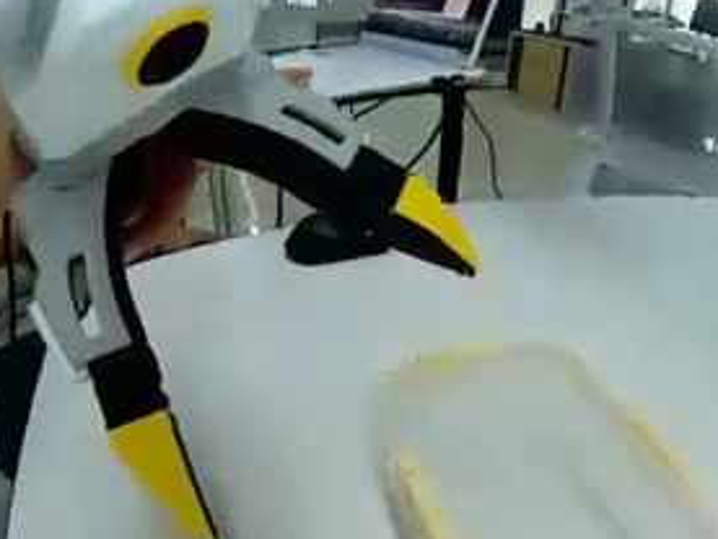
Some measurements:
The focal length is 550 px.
> Does the gap between the lens and the point at (92,532) exceed 30 inches?
No.
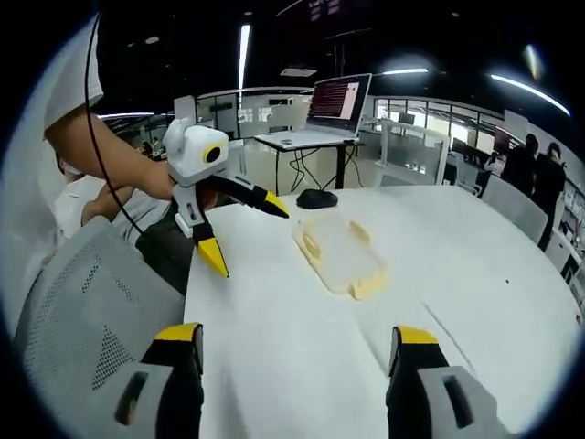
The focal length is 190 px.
> Does the gap between the lens and the point at (422,278) exceed 5 inches?
Yes.
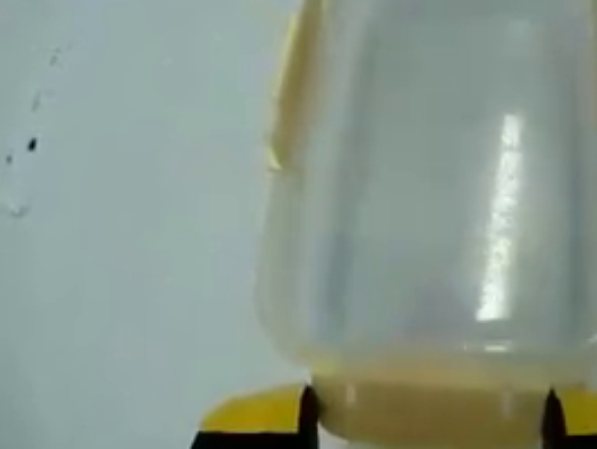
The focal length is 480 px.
> Does the gap between the lens and the point at (453,432) exceed 6.3 inches?
No.
